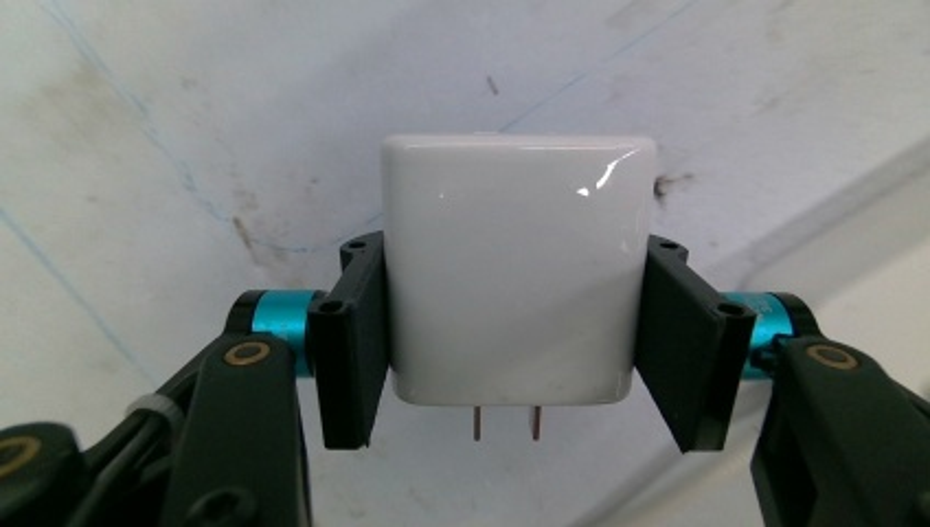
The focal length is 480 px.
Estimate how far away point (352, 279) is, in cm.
8.4
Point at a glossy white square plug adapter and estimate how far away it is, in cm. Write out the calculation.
Pixel: (518, 211)
Endpoints: (518, 137), (518, 402)
Apparent span = 402 - 137 = 265 px
True span: about 5.2 cm
Distance from the camera = focal length * true span / apparent span = 480 * 5.2 / 265 = 9.4 cm
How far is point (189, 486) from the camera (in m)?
0.05
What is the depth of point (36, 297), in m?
0.15
